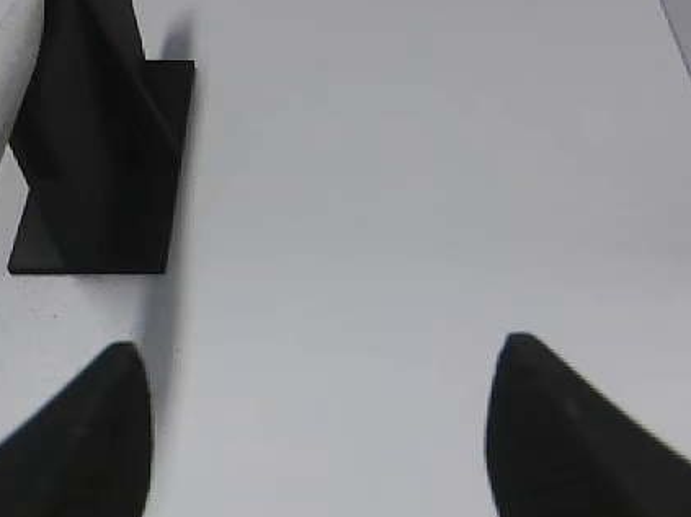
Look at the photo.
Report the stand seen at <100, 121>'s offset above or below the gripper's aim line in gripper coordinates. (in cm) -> 3.5 cm down
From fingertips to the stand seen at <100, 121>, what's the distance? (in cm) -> 29.7 cm
